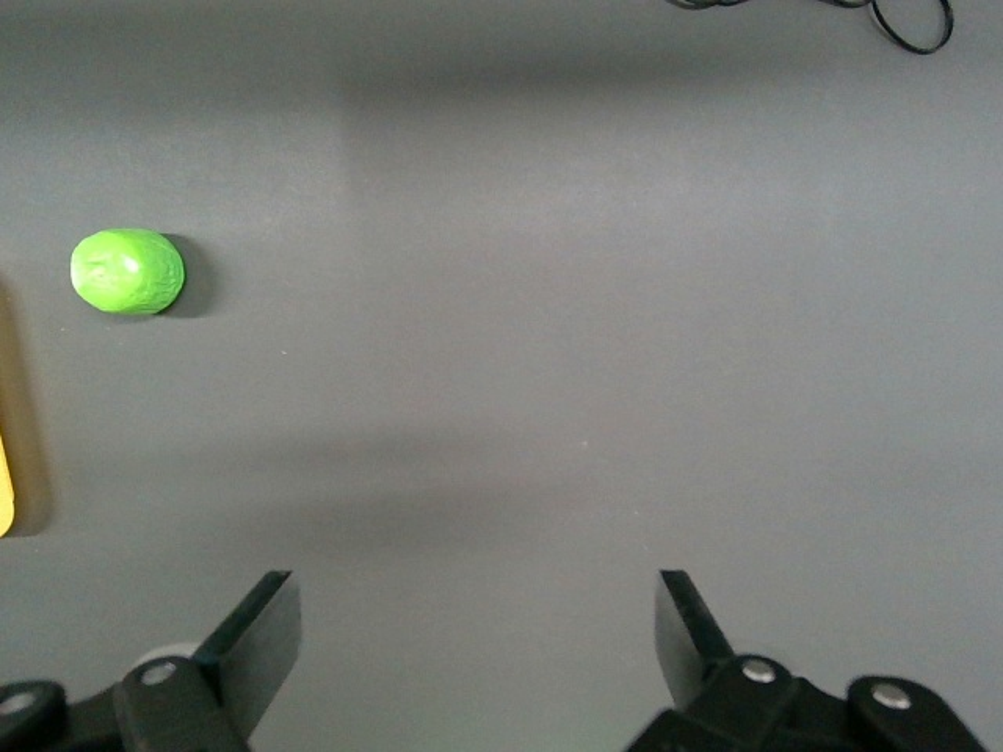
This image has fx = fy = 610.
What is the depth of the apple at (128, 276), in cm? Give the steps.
Physical size ≈ 7.0 cm
Opposite edges: (128, 229), (128, 314)
Size in the image = 314 - 229 = 85 px
Distance = focal length * physical size / size in the image = 610 * 7.0 / 85 = 50.2 cm
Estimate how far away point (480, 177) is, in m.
0.533
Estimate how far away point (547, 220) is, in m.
0.539
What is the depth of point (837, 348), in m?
0.560
